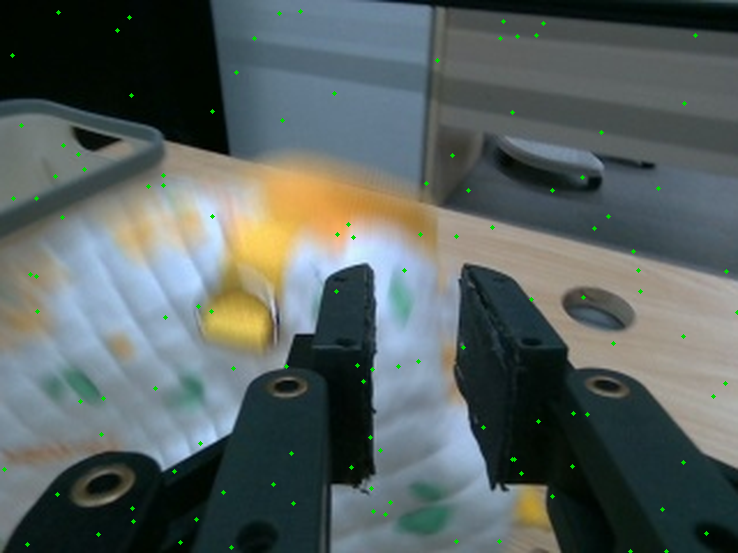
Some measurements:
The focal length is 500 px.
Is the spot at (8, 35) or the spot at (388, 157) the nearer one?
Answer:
the spot at (8, 35)
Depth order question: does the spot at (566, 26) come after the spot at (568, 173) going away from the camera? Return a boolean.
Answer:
false
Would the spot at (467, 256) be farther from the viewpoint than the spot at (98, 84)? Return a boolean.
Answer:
false
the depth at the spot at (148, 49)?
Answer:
1.25 meters
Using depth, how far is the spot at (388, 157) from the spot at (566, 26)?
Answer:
0.59 meters
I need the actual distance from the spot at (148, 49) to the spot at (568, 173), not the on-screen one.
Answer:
1.39 meters
